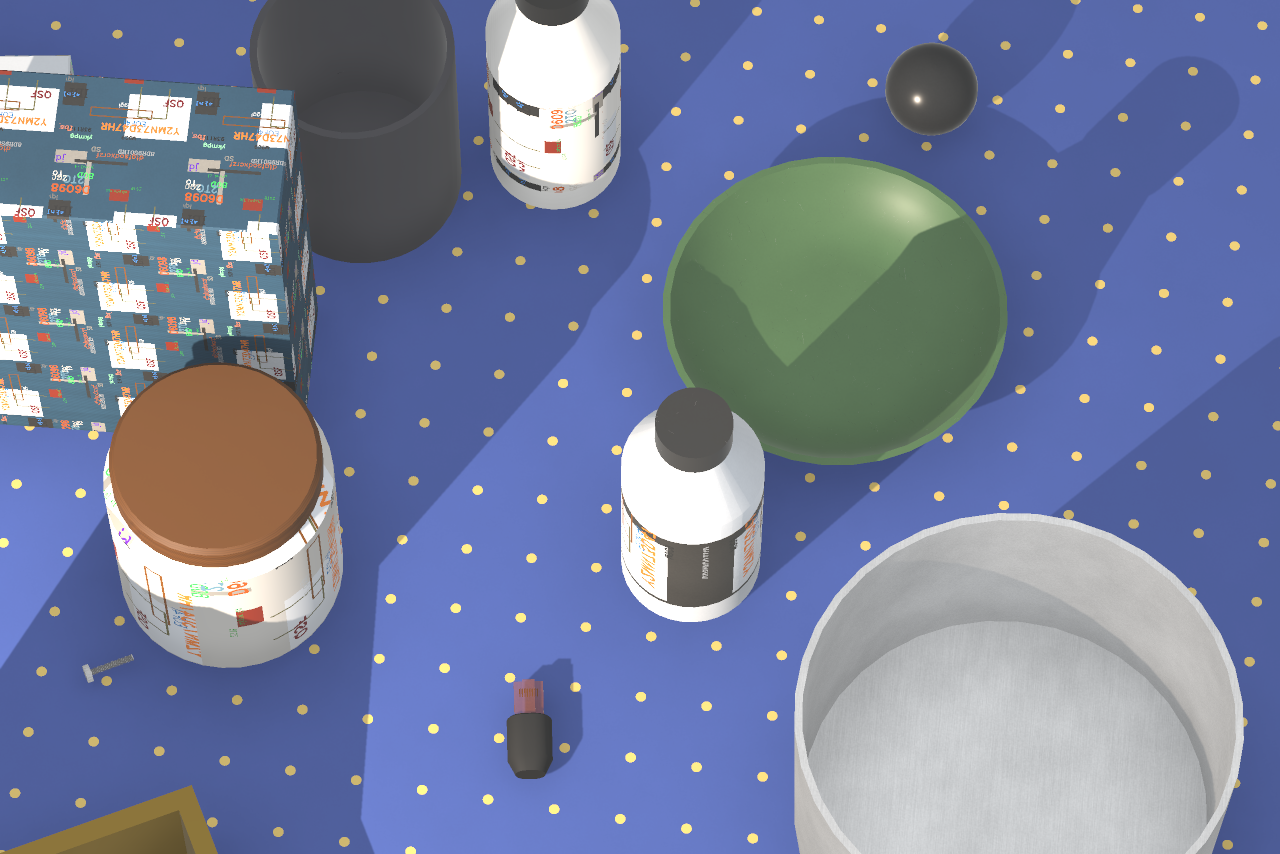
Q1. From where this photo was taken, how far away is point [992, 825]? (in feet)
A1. I'd say 7.3 ft.

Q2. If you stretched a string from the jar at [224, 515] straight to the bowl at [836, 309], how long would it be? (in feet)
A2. Close to 1.0 ft.

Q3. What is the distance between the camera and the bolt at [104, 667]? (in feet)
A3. I'd estimate 7.4 ft.

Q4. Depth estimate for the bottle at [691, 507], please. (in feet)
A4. 7.2 ft from the camera.

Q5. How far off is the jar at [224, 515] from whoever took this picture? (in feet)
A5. The jar at [224, 515] sits about 7.1 ft away.

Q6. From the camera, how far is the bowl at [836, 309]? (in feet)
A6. 7.6 ft, roughly.

